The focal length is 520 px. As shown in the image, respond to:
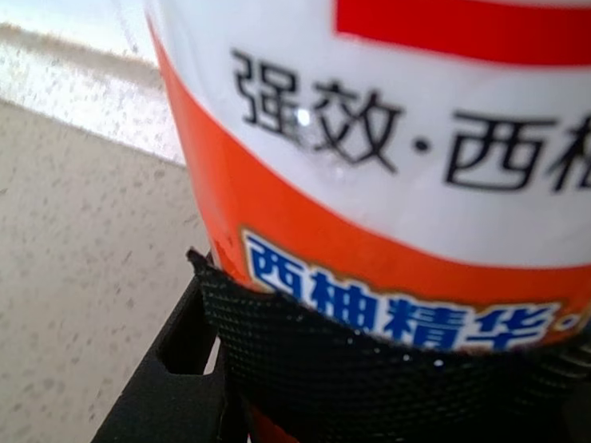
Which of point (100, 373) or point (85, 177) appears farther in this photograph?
point (85, 177)

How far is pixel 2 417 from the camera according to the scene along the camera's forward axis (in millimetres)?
185

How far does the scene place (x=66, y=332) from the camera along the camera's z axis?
0.207m

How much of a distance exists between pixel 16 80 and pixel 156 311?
0.557 ft

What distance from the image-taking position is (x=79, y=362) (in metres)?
0.198

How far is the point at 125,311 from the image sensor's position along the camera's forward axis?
8.28 inches

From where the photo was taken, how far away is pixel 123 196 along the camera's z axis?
0.255 meters

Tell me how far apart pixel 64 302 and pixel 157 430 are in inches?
6.09

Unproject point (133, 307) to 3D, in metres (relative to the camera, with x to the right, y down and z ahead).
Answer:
(-0.065, 0.035, 0.212)

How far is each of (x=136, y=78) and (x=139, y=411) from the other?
188mm

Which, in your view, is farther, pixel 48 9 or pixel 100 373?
pixel 48 9

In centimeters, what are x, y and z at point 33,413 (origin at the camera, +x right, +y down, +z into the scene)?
(-9.3, 6.9, 18.6)

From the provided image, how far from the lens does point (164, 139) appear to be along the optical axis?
25.3 centimetres

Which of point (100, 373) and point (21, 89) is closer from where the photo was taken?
point (100, 373)

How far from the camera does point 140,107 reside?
0.811 feet

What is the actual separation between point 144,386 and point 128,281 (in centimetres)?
14.0

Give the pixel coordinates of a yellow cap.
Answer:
(446,151)

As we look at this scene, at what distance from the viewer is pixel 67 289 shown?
22.1 cm
